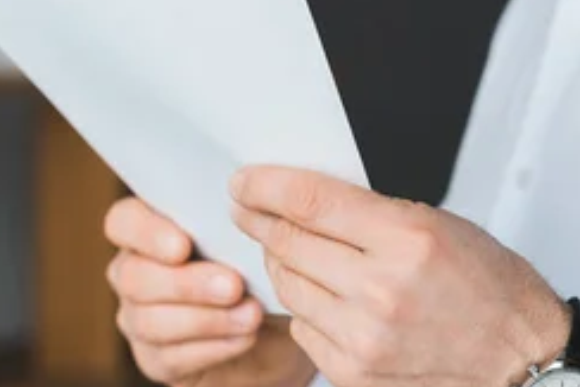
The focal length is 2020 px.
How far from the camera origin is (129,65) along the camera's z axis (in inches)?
42.6

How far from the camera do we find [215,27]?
102 cm

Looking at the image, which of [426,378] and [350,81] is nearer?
[426,378]

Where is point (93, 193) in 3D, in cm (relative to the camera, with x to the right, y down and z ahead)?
(-31, 0, 315)

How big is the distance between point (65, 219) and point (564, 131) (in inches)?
71.6

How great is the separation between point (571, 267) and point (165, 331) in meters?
0.30

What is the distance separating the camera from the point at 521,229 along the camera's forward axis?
146 centimetres

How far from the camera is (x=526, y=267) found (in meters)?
1.06

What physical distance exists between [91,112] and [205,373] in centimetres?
31

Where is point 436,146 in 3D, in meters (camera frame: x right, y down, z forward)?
(0.25, -0.08, 3.51)

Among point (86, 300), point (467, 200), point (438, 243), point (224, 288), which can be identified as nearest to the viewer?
point (438, 243)

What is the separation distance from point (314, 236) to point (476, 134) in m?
0.65

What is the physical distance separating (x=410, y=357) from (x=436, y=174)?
2.51m

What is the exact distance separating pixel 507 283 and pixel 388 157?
8.16 ft

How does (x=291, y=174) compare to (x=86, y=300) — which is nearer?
(x=291, y=174)

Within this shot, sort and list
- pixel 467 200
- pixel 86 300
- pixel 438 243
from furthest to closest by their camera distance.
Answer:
pixel 86 300 → pixel 467 200 → pixel 438 243

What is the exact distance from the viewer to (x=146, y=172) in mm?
1207

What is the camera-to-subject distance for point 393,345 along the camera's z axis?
3.37 feet

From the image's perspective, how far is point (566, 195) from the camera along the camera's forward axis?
143cm

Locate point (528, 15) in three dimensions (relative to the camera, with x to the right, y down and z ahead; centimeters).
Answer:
(20, -15, 170)

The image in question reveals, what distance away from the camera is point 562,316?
1079 millimetres

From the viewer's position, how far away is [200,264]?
1.28m
